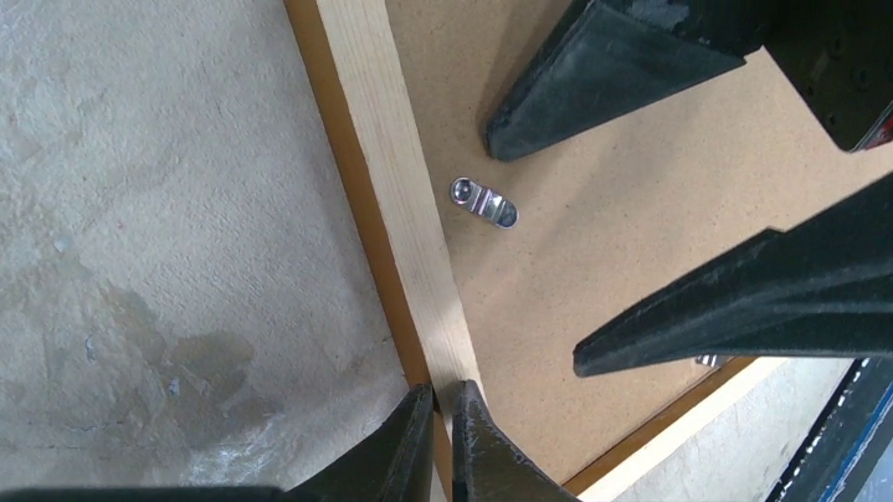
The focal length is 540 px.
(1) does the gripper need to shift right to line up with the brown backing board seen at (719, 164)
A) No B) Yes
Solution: B)
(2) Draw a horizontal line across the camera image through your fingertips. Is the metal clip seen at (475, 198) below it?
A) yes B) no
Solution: B)
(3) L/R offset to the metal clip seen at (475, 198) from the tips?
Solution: right by 8 millimetres
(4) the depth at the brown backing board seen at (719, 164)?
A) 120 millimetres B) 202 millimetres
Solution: B)
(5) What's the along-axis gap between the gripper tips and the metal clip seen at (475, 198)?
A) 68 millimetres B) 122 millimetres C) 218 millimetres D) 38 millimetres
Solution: D)
